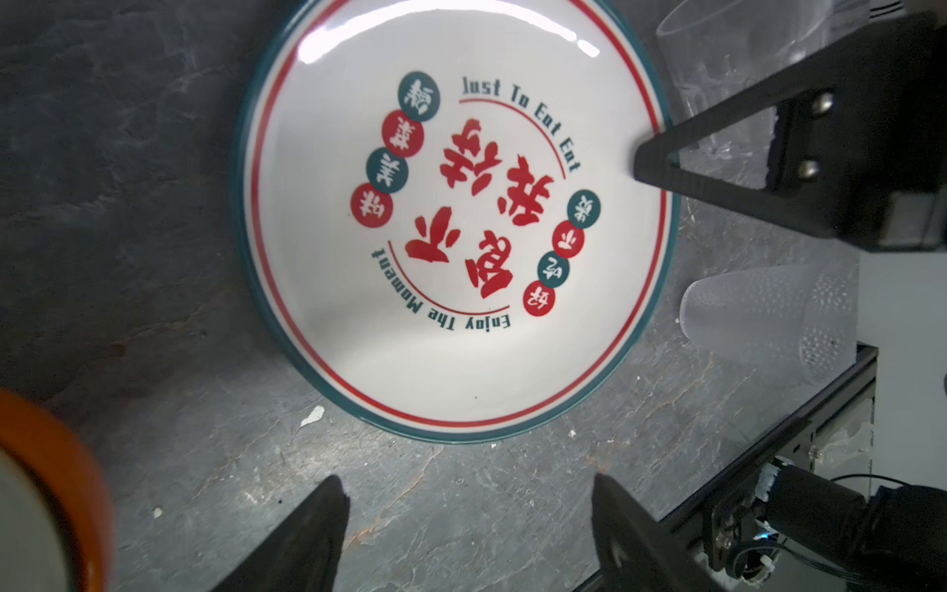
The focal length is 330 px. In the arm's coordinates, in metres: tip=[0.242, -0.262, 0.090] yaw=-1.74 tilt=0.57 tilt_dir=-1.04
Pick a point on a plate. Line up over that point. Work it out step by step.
Plate: at (456, 220)
Where the gripper would land: (403, 405)
Error right in the image ≈ 0.029 m
Error up in the image ≈ 0.080 m
Image right, in the arm's axes = (cos(yaw), sin(yaw)) = (cos(-1.74), sin(-1.74)) = (-0.168, -0.986)
Image up, in the arm's axes = (-sin(yaw), cos(yaw)) = (0.986, -0.168)
Move = error right × image right + error up × image up = 0.029 × (-0.168, -0.986) + 0.080 × (0.986, -0.168) = (0.074, -0.042) m
New position = tip + move = (0.242, -0.262) + (0.074, -0.042) = (0.316, -0.304) m
Length of the move = √(0.074² + (-0.042)²) = 0.085 m
Lined up already (within 0.02 m)? 0.085 ≥ 0.02, so no
